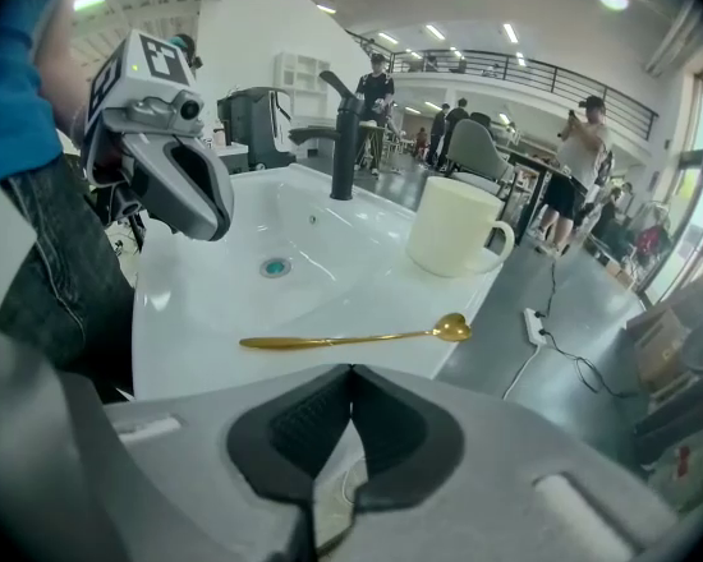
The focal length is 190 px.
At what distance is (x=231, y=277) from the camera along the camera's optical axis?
31.8 centimetres

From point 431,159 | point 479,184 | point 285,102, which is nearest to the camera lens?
point 479,184

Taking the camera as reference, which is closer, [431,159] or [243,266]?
[243,266]

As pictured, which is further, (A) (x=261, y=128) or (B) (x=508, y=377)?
(A) (x=261, y=128)

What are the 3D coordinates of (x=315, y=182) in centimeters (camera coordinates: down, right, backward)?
(-23.9, -8.9, -42.6)

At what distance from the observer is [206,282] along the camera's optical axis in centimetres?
29.0

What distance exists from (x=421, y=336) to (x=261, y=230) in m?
0.40

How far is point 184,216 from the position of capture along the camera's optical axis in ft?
0.33

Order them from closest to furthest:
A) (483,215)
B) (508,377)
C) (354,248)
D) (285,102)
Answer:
(483,215) → (354,248) → (508,377) → (285,102)

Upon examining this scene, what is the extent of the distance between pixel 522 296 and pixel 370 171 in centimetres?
262.9

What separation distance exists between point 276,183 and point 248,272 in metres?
0.24

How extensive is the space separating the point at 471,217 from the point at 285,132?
2771 mm

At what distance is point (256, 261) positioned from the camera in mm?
358

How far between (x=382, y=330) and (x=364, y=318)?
18 mm

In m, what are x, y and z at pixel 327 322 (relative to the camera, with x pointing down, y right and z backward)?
(0.033, -0.019, -0.152)

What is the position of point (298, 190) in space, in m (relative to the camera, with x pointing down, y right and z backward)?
(-0.196, -0.117, -0.387)

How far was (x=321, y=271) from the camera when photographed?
0.35 meters

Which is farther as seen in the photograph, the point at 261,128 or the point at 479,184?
the point at 261,128

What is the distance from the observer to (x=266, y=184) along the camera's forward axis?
1.373 ft

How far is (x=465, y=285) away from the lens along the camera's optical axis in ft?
0.63

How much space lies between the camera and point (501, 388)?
554 mm

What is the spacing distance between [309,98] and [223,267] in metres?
4.06

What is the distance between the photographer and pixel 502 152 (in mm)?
1186
